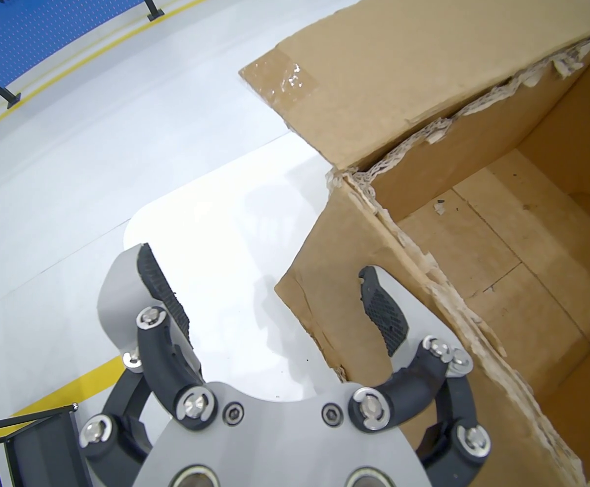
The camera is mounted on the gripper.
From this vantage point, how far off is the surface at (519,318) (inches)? About 9.2 in.
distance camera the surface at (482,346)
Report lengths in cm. I'd say 8.9 cm.
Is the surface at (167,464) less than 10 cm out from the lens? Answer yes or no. Yes.
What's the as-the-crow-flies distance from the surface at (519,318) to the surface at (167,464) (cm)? Close to 31.9 cm.
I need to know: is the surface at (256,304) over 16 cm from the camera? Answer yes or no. Yes.
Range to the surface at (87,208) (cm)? It's 114.2 cm away.
